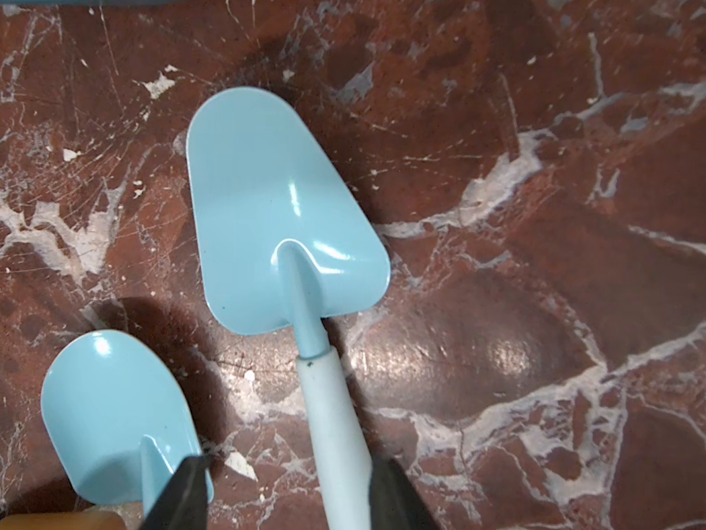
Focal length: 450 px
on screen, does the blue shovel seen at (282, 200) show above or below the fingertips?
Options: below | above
above
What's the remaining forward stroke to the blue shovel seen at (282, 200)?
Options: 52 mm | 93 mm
93 mm
